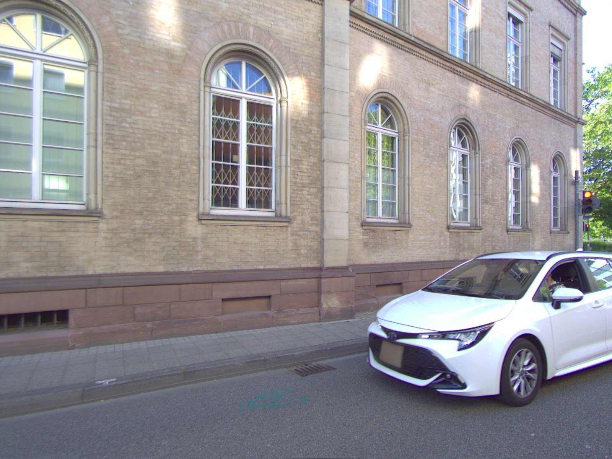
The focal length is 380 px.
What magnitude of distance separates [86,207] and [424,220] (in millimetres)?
6964

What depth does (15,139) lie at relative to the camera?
18.4 feet

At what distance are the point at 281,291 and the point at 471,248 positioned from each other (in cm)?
621

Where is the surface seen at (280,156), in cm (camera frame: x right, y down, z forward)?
(-44, -122, 663)

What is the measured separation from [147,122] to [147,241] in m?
1.70

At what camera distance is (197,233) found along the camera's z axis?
6.01 m

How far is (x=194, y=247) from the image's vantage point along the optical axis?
598 cm

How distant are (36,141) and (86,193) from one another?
957mm

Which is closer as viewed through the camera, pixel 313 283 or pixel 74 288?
pixel 74 288

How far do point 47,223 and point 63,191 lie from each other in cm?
88

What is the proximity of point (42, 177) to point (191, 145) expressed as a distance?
2.17 metres

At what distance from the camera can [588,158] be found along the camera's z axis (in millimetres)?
31369

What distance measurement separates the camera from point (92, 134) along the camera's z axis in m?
5.43

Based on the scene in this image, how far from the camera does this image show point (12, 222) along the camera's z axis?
5.05 metres

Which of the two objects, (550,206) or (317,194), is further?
(550,206)

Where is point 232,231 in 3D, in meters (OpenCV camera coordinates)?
(-1.20, 0.04, 6.28)

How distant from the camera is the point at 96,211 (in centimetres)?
542

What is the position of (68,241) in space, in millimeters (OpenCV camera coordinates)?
(-3230, 159, 5303)

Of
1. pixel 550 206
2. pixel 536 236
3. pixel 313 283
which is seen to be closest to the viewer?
pixel 313 283

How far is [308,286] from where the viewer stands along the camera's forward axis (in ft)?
22.2

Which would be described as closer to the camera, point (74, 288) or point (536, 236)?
point (74, 288)

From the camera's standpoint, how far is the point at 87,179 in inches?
214

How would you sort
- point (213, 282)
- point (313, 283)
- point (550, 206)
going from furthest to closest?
point (550, 206) → point (313, 283) → point (213, 282)
